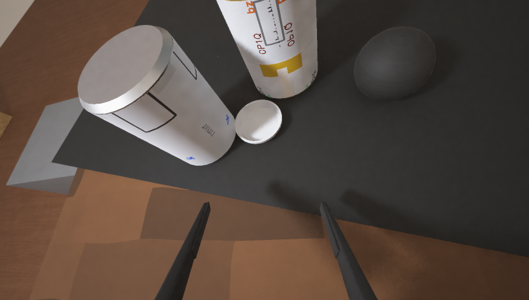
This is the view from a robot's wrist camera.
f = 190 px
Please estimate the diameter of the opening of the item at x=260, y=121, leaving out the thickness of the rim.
4.8 centimetres.

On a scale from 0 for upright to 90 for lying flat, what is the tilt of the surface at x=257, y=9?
0 deg.

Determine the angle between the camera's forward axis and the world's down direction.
28 deg.

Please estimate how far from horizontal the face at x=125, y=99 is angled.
45 deg.

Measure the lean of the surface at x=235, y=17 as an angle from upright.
0 deg.

